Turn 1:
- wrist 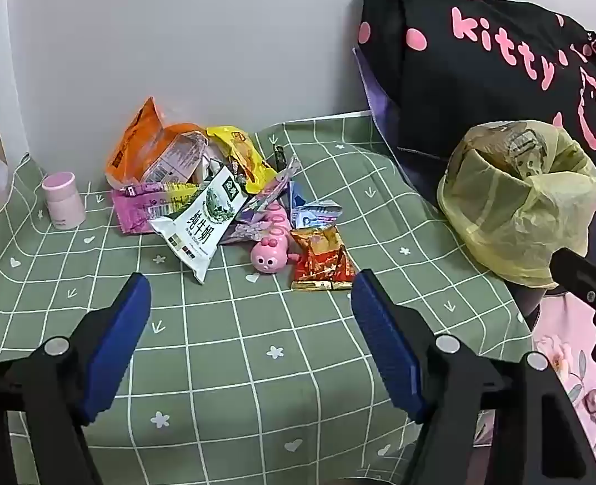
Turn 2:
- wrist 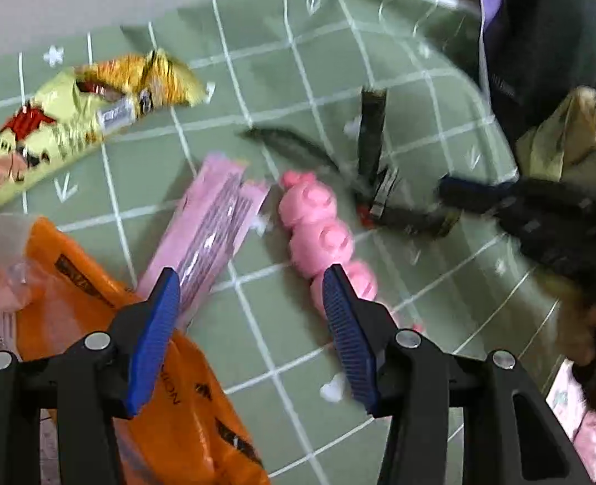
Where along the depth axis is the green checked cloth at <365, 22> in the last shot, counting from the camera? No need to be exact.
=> 22 cm
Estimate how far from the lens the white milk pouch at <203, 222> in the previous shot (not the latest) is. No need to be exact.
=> 36 cm
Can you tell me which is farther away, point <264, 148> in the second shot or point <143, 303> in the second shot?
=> point <264, 148> in the second shot
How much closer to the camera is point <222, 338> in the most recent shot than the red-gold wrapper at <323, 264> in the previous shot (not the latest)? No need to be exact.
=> 20 cm
